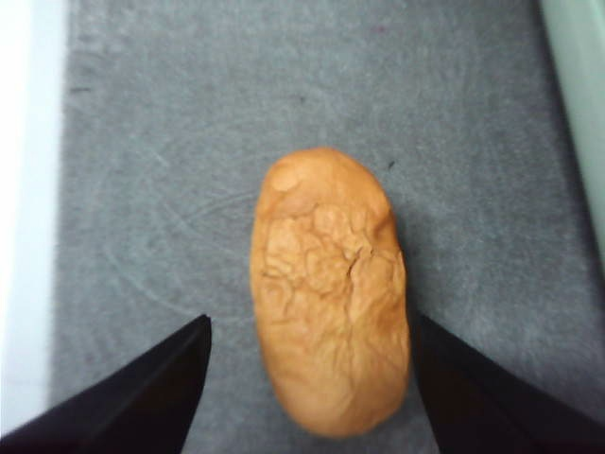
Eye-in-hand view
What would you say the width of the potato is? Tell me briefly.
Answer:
Probably around 46 millimetres.
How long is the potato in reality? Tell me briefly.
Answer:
Around 86 millimetres long.
